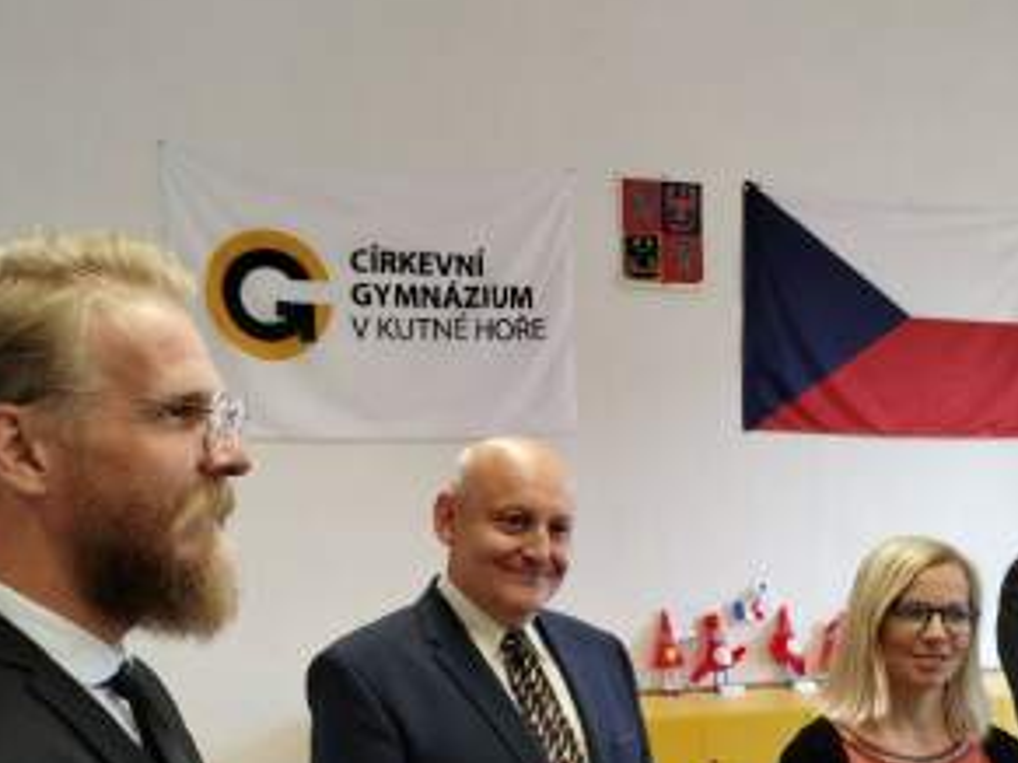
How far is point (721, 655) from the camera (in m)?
4.900
